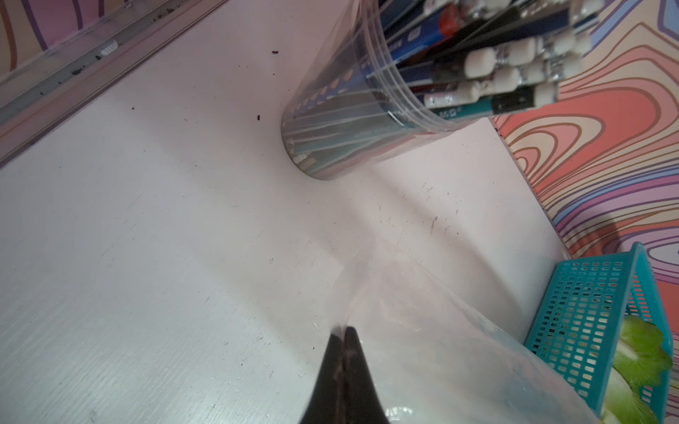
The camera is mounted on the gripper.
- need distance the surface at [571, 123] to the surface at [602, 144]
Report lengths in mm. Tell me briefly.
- Roughly 53 mm in a straight line.
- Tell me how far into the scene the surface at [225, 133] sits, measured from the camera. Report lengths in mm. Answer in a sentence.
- Its depth is about 200 mm.
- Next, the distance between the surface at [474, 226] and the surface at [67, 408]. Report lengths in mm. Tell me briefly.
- roughly 432 mm
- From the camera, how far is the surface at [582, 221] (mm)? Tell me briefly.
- Roughly 468 mm from the viewpoint.
